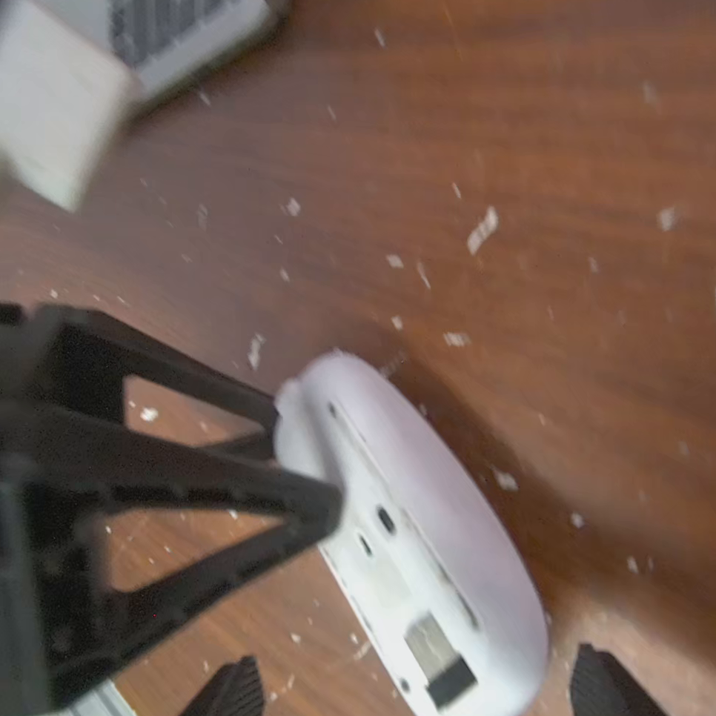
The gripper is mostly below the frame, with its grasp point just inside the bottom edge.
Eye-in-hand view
- distance from fingertips to the white mouse? Roughly is fine.
- The white mouse is 4 centimetres away.
